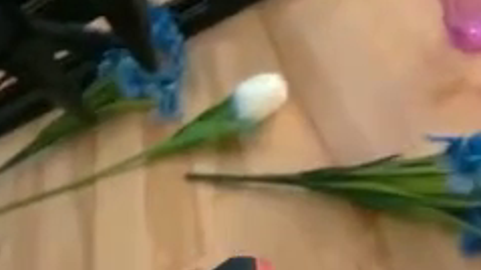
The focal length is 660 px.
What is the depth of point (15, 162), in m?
0.633
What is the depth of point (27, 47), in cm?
36.8
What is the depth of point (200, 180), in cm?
49.6
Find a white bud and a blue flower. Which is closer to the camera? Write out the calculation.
White bud: pixel (262, 91), depth ≈ 50.4 cm
Blue flower: pixel (475, 154), depth ≈ 34.0 cm
Compare the depths: 34.0 < 50.4
Closer to the camera: blue flower
